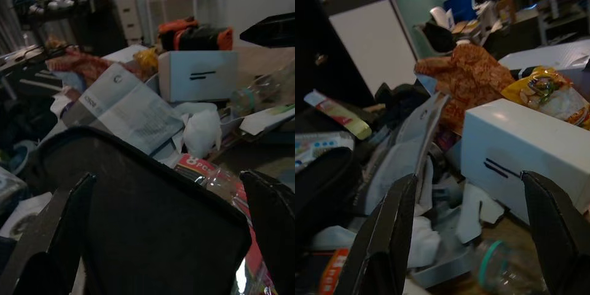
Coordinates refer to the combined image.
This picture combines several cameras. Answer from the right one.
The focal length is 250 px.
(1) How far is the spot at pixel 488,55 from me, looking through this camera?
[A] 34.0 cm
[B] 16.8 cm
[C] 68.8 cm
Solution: [A]
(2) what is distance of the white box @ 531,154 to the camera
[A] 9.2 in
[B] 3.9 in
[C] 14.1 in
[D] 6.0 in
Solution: [D]
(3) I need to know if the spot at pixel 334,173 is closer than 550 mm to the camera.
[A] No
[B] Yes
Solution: [B]
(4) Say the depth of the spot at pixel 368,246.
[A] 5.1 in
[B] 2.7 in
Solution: [B]
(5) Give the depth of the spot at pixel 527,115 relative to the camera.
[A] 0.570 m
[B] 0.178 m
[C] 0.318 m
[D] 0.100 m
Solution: [B]
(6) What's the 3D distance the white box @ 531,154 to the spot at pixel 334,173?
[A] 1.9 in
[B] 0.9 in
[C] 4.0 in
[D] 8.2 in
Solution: [D]
